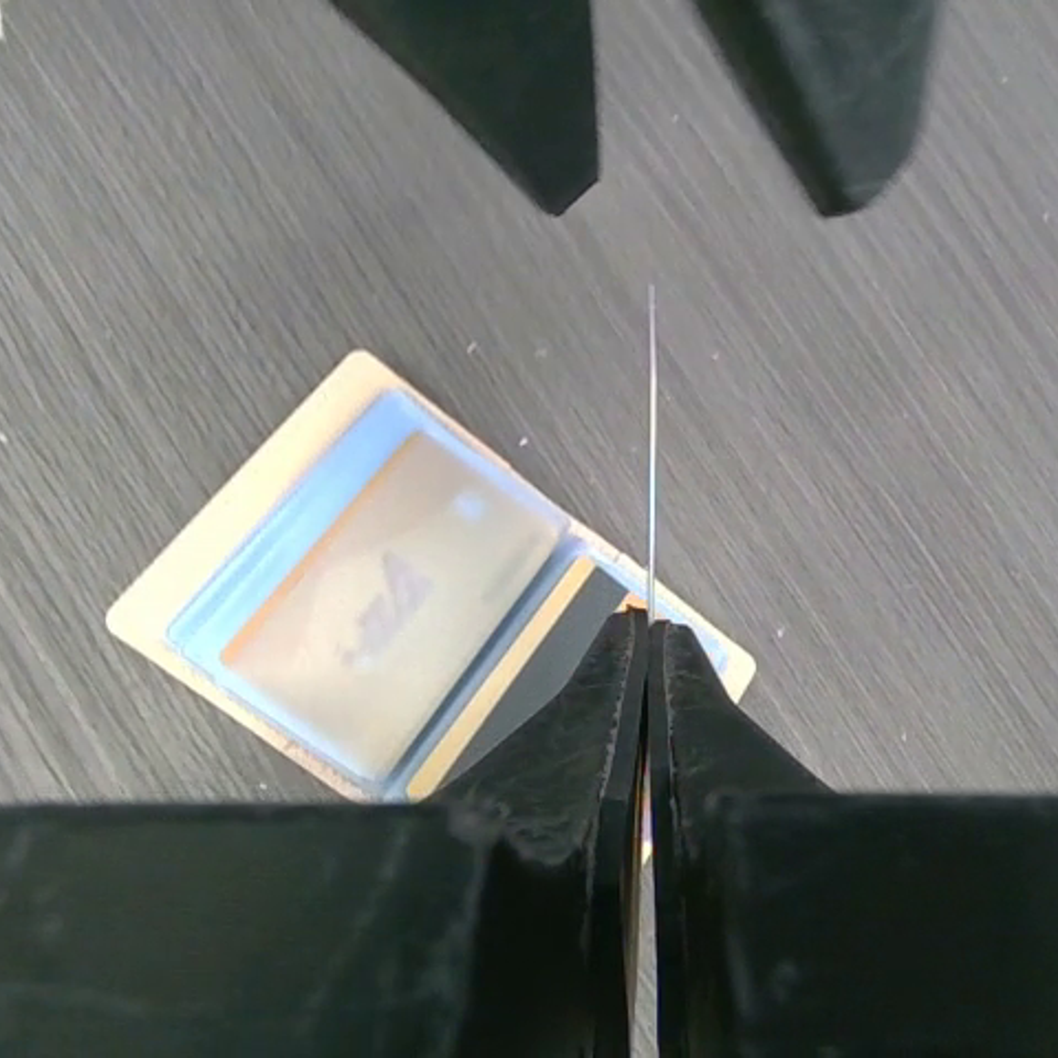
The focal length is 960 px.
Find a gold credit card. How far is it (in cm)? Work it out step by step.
Position in the image: (366, 633)
Endpoints: (301, 719), (495, 482)
Apparent span = √((495 - 301)² + (719 - 482)²) = 306 px
Real span ≈ 8.5 cm
Distance from the camera = focal length · real span / apparent span = 960 · 8.5 / 306 = 26.7 cm
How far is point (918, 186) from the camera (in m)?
0.391
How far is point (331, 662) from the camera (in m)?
0.255
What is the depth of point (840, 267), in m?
0.366
